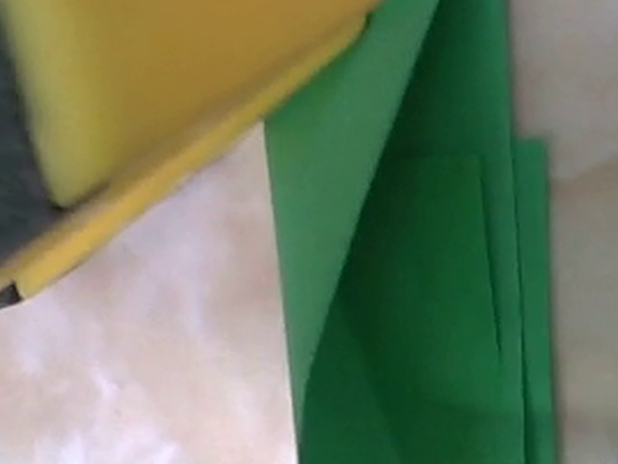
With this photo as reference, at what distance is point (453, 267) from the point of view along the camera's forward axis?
116 mm

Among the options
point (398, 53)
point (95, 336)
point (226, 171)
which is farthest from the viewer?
point (95, 336)

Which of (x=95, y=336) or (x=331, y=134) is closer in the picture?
(x=331, y=134)

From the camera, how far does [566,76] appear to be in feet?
0.345

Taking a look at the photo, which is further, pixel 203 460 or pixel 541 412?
pixel 203 460

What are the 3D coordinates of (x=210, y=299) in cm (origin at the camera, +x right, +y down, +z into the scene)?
(-1.7, 1.1, 15.2)

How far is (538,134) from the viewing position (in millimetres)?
108

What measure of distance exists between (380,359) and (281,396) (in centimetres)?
2.3

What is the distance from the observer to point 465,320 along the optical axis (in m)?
0.116

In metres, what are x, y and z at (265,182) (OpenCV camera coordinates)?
(-0.007, -0.008, 0.141)

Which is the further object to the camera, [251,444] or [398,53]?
[251,444]

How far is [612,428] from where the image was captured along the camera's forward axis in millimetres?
106

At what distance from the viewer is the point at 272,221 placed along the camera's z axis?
0.459 feet

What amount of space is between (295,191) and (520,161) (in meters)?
0.032

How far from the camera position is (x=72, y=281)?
0.593 ft

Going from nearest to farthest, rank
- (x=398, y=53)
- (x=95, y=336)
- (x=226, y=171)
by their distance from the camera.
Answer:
1. (x=398, y=53)
2. (x=226, y=171)
3. (x=95, y=336)

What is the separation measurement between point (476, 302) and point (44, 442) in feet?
0.385

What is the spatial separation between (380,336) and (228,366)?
1.37 inches

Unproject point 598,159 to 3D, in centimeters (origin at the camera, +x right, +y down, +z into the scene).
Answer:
(3.3, -0.8, 10.4)

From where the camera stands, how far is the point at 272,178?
0.427 feet

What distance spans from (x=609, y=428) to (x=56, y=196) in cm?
7.6

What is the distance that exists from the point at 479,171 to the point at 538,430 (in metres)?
0.032

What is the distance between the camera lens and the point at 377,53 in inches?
4.46
